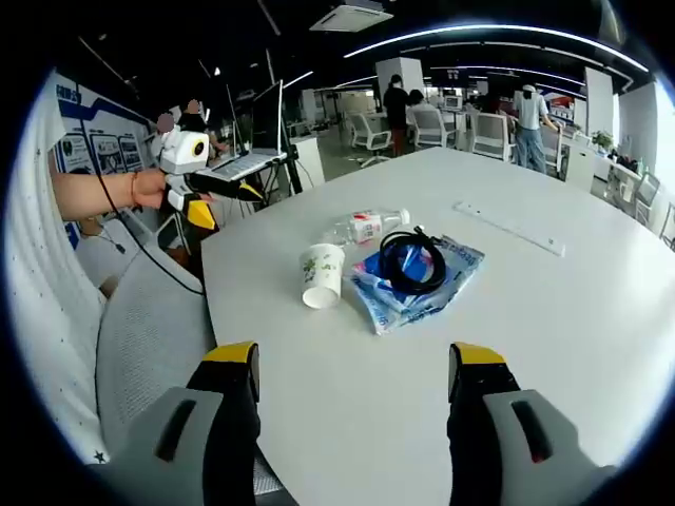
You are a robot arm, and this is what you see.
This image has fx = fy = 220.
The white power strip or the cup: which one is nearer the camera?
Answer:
cup
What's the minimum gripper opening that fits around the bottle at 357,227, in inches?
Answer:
2.2
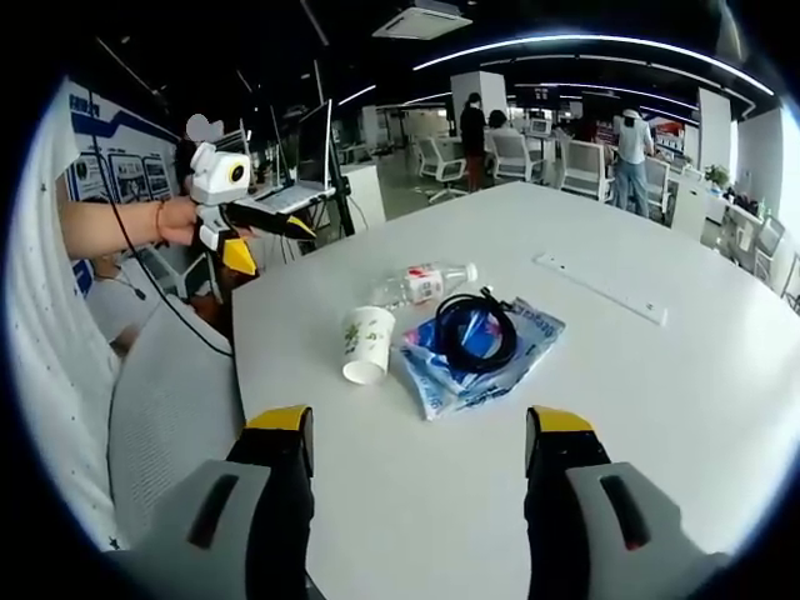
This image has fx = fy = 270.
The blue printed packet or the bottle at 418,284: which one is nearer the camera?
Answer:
blue printed packet
